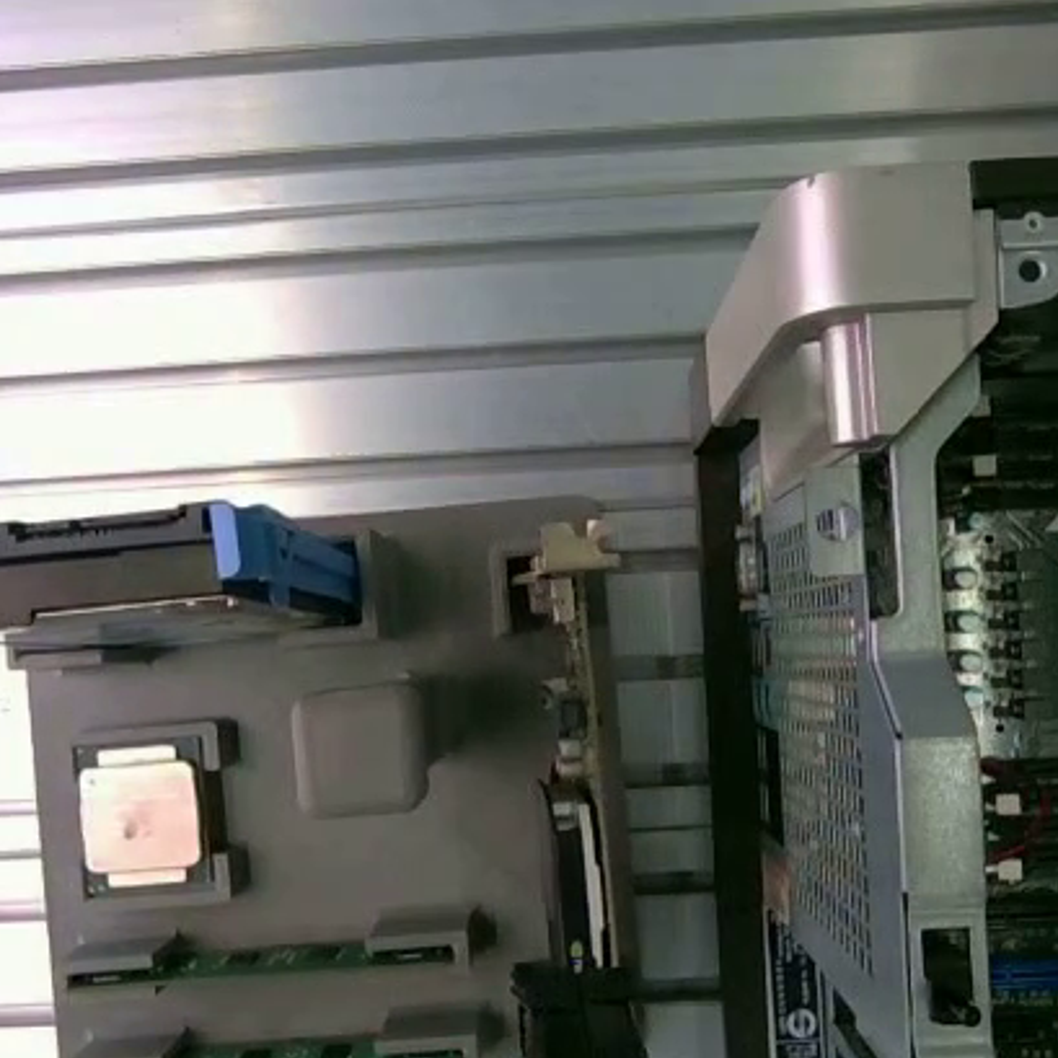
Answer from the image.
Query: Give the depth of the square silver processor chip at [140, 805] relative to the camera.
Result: 14.3 inches
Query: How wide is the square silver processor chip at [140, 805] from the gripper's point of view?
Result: 1.7 inches
